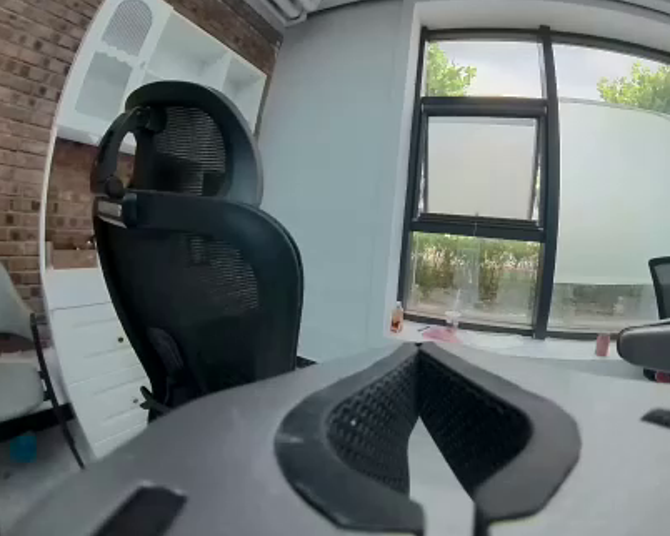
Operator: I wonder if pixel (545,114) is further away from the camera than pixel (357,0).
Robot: no
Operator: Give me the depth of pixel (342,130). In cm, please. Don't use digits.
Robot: one hundred forty-nine centimetres
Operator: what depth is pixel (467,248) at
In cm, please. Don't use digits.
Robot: one hundred fifty centimetres
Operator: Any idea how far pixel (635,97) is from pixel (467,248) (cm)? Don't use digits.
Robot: one hundred seventy-three centimetres
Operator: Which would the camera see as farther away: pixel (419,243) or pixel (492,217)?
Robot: pixel (419,243)
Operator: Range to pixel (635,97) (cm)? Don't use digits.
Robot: sixty-five centimetres
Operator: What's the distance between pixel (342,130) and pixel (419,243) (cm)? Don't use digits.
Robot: ninety-two centimetres
